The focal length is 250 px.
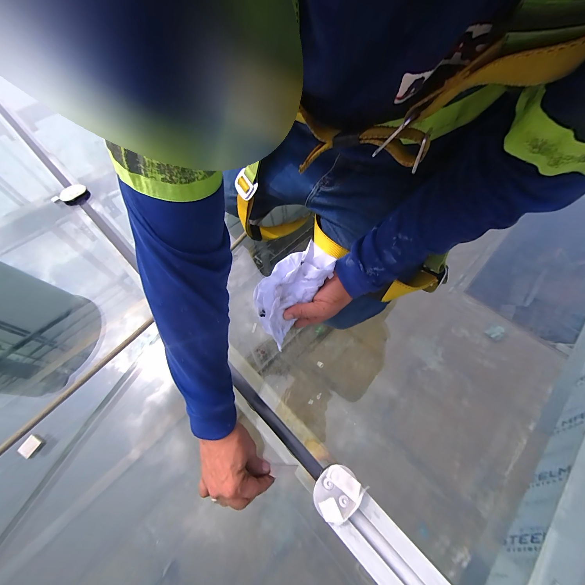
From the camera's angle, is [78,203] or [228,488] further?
[78,203]

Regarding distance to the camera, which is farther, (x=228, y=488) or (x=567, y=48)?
(x=228, y=488)

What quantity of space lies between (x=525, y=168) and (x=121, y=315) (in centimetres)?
122.1

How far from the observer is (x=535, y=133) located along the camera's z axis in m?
0.201

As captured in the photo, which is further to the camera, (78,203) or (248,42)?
(78,203)

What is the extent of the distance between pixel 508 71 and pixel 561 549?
64.1 centimetres

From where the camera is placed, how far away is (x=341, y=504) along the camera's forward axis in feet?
1.222

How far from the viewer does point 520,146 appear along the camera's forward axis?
0.220 metres

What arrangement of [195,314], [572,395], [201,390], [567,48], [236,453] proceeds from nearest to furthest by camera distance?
[567,48] → [195,314] → [201,390] → [236,453] → [572,395]

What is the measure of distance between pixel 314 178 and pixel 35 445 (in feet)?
2.232

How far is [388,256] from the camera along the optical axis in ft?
1.119

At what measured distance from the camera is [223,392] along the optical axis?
0.338 metres

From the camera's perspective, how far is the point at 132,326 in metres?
1.050

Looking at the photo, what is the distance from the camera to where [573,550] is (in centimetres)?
38.1

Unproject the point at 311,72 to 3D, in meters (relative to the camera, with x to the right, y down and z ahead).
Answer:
(0.015, -0.178, 0.202)

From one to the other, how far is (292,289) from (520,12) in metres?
0.311

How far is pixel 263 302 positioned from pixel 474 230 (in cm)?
28.1

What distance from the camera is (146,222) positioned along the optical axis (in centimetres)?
22.4

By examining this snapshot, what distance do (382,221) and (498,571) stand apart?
73.0 centimetres

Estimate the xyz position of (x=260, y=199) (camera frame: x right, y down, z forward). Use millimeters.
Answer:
(-67, -196, 528)

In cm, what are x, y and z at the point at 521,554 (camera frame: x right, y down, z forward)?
(44.3, 50.9, 48.7)

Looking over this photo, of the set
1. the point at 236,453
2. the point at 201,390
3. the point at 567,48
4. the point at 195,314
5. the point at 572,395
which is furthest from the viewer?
the point at 572,395

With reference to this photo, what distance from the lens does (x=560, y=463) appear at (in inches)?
21.63
